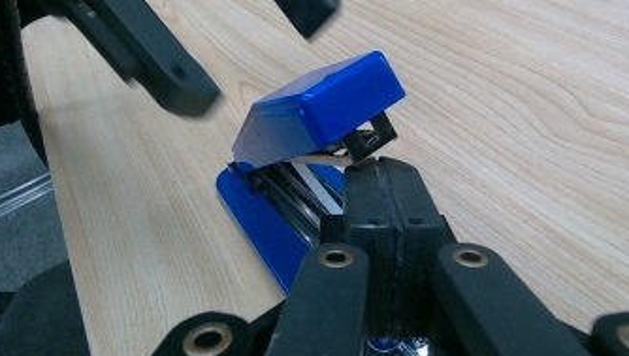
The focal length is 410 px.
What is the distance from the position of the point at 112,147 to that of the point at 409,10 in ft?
0.763

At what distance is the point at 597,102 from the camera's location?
205 mm

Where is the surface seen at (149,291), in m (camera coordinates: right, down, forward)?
(-0.071, 0.049, 0.184)

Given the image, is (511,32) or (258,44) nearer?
(511,32)

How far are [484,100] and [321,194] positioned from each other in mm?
120

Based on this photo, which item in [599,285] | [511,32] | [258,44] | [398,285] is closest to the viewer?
[398,285]

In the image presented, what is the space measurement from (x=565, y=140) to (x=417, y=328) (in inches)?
6.62

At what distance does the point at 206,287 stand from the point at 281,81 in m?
0.148

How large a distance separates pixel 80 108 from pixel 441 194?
260 mm

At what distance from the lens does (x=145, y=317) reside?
17.6 centimetres

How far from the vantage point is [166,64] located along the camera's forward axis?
103 millimetres

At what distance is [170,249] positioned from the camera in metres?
0.197

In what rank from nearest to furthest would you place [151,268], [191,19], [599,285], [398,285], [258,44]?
[398,285]
[599,285]
[151,268]
[258,44]
[191,19]

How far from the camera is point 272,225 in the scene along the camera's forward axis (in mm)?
177

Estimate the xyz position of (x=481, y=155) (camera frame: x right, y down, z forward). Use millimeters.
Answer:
(83, -11, 197)

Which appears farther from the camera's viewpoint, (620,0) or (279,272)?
(620,0)

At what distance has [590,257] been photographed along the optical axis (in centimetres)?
15.2

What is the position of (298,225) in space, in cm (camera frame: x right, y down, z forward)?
(-0.6, 1.9, 16.7)

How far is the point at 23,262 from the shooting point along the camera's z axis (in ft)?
3.544

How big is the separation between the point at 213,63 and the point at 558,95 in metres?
0.233

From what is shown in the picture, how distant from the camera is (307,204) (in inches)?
6.53

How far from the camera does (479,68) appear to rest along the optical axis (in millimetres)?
243

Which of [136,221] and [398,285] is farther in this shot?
[136,221]
